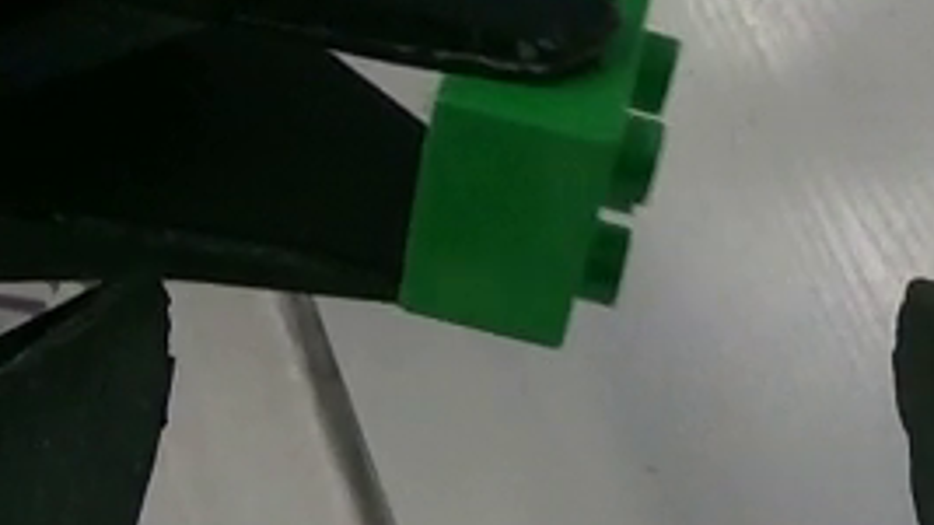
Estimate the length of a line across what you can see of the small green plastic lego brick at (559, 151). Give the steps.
True span ≈ 2.3 cm
Edge pixels: (428, 119), (652, 175)
Span in the image = √((652 − 428)² + (175 − 119)²) = 231 px
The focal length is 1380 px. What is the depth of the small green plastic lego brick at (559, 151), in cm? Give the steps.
Distance from the camera = focal length × true span ÷ span in the image = 1380 × 2.3 ÷ 231 = 13.7 cm
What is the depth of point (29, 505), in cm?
11.2
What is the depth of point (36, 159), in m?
0.16
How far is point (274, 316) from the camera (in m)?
0.55
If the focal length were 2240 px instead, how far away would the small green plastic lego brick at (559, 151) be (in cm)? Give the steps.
Distance from the camera = focal length × true span ÷ span in the image = 2240 × 2.3 ÷ 231 = 22.3 cm
